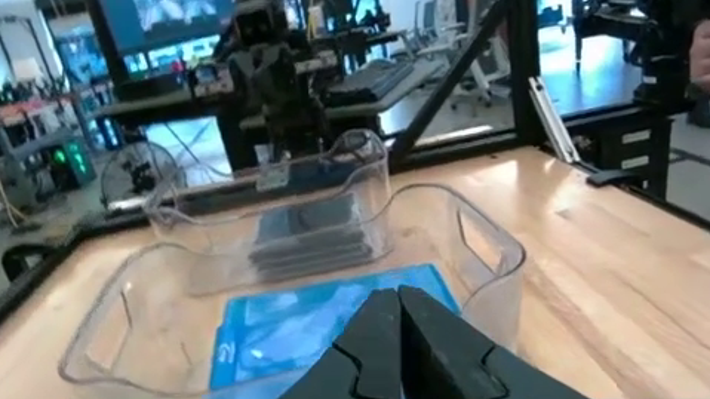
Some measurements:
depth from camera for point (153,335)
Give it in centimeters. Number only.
43.8
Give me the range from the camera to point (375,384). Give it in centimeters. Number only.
6.3
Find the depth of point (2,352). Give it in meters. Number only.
0.456
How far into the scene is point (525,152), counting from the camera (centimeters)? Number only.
74.2
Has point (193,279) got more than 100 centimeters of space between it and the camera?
no
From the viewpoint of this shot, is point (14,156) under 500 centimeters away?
yes
